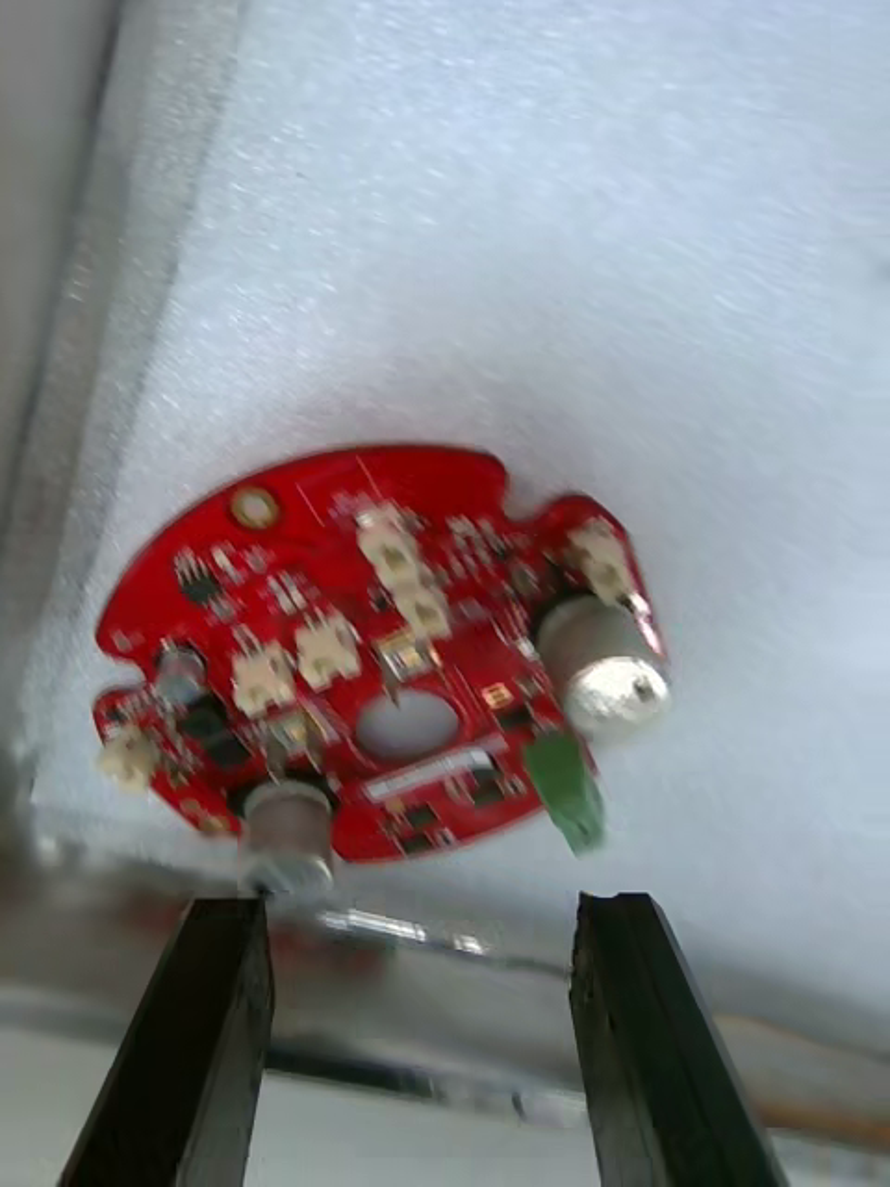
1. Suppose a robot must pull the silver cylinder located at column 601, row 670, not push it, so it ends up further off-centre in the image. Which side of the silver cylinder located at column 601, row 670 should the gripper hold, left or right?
right
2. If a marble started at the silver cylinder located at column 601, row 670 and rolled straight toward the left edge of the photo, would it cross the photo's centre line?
yes
